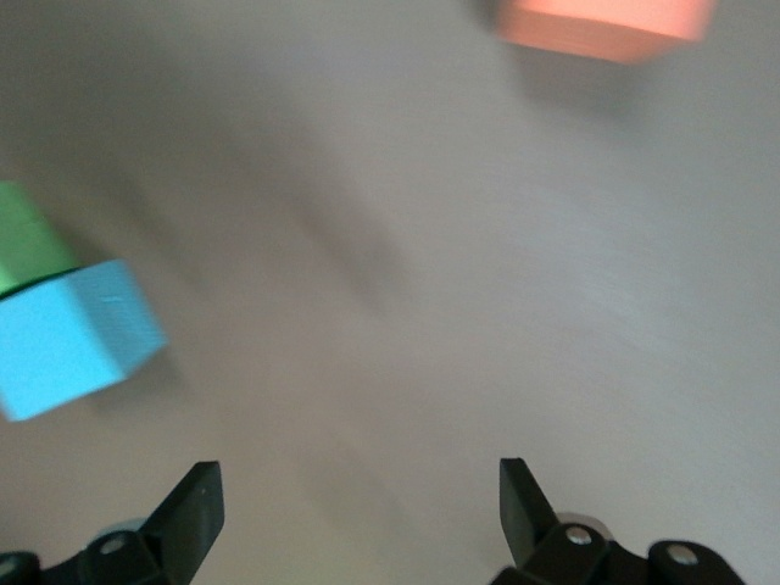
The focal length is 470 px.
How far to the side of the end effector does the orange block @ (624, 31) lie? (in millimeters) right: 106 millimeters
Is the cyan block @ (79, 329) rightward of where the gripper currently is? no
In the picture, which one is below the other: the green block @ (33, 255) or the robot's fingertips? the robot's fingertips
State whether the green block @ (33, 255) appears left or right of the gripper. left
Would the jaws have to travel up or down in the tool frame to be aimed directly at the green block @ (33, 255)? up
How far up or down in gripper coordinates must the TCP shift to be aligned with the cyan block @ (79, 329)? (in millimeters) up: 33 millimeters
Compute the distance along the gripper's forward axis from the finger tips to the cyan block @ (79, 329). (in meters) 0.078 meters
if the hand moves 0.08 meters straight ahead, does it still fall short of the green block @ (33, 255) yes
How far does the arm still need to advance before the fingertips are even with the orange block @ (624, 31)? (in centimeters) 4.5 centimeters
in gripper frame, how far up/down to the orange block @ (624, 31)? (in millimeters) up: 163 millimeters
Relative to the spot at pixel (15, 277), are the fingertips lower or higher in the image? lower
